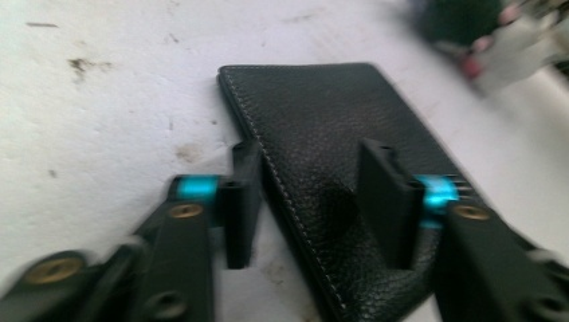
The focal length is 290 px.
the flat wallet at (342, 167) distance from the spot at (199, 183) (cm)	5.4
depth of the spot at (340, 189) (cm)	10.2
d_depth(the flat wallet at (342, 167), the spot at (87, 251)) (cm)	2.9
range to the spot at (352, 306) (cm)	8.2
